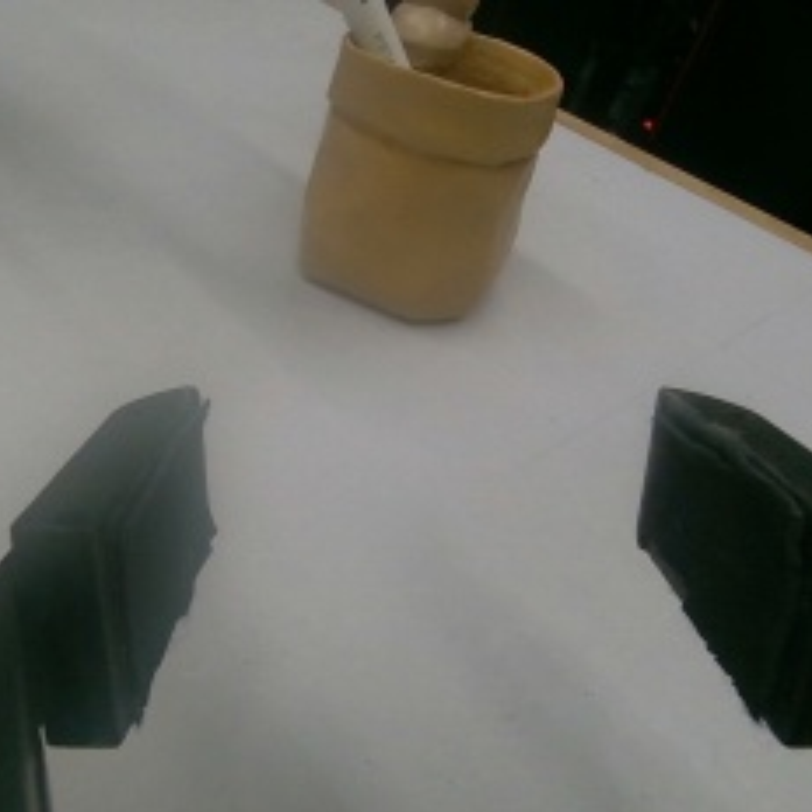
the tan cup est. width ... 0.065 meters
